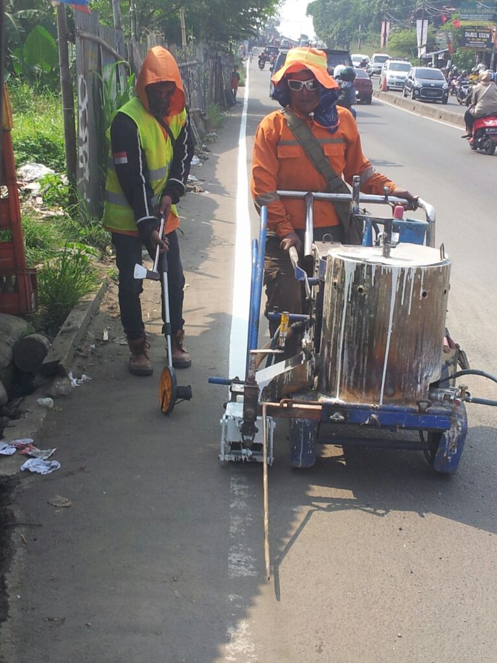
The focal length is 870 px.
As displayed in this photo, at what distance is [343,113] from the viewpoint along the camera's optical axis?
5130mm

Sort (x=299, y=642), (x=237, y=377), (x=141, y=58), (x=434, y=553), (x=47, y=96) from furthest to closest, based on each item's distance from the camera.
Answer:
1. (x=47, y=96)
2. (x=141, y=58)
3. (x=237, y=377)
4. (x=434, y=553)
5. (x=299, y=642)

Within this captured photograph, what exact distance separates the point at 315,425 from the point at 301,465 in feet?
0.78

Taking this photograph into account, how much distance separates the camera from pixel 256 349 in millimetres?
4453

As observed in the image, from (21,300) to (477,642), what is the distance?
4.29 meters

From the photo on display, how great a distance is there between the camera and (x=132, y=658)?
2.97m

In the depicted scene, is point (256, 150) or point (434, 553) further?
point (256, 150)

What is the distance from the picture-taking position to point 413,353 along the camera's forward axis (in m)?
4.03

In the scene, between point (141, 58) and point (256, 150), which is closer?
point (256, 150)

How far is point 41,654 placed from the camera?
298 cm

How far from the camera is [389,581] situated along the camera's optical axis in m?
3.47

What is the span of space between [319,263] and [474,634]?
1.94 m

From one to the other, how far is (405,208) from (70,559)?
2703 millimetres

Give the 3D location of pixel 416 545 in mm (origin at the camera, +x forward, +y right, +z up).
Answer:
(3741, 721, -917)

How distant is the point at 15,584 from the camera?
3.37m

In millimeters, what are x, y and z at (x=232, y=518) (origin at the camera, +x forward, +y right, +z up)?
(3914, -70, -836)

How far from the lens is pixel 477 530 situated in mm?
3870

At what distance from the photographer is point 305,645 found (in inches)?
121

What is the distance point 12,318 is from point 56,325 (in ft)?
2.41

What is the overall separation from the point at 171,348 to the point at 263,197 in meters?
1.21

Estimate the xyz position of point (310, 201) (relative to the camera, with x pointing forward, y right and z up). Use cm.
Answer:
(496, 35, 74)

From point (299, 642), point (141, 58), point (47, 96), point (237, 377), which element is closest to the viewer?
point (299, 642)

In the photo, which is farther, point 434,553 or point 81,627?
point 434,553
